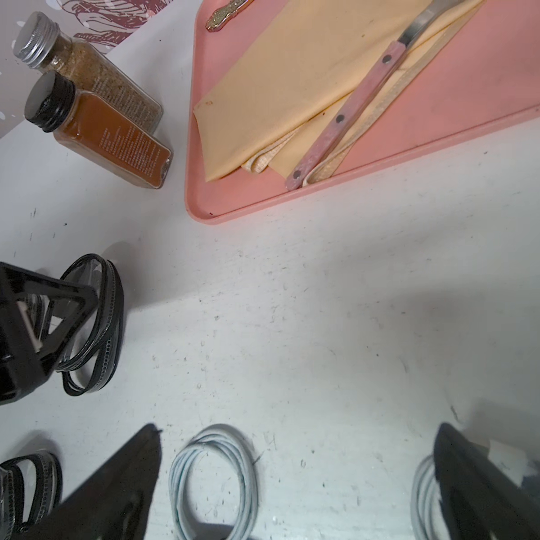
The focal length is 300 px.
Q1. Horizontally, relative to the yellow napkin at (289, 84), is the pink tray at (523, 93) left or right in the picture?
a) left
b) right
A1. b

Q2. In the image, which vertical direction moves the gripper away from the yellow napkin at (289, 84)?
a) down
b) up
A2. a

